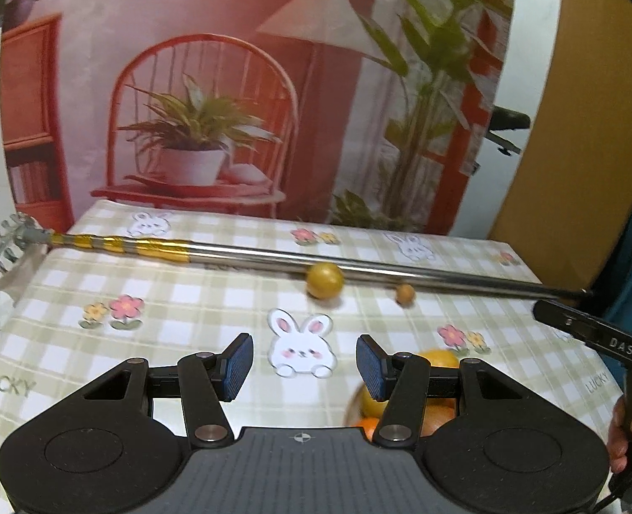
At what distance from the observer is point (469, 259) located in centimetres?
58.5

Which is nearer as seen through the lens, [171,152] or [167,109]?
[167,109]

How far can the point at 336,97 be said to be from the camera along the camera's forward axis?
2.059ft

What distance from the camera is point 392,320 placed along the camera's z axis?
389mm

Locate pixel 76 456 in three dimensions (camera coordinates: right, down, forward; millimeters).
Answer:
(-48, 40, 38)

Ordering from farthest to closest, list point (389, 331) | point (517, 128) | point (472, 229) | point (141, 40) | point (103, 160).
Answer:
1. point (472, 229)
2. point (517, 128)
3. point (103, 160)
4. point (141, 40)
5. point (389, 331)

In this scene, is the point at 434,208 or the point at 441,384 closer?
the point at 441,384

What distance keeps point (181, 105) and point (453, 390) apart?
69.0 centimetres

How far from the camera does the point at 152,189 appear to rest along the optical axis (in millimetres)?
662

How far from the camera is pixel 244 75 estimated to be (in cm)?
55.9

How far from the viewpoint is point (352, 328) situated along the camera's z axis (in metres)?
0.368

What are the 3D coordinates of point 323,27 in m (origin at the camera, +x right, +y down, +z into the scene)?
(0.021, -0.481, 0.524)

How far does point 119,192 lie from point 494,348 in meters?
0.831

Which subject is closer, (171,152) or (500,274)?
(500,274)

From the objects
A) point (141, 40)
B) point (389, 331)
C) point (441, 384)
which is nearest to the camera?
point (441, 384)

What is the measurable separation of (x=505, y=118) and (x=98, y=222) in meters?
1.170

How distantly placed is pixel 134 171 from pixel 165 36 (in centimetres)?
32.4

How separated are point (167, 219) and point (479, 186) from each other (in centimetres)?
112.4

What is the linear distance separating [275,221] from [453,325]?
34.5 cm

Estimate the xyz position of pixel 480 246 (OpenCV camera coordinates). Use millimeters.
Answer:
(385, -27, 658)

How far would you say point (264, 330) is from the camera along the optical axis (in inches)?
13.54

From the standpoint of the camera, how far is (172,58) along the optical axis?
19.75 inches

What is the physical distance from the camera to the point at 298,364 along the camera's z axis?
0.314m
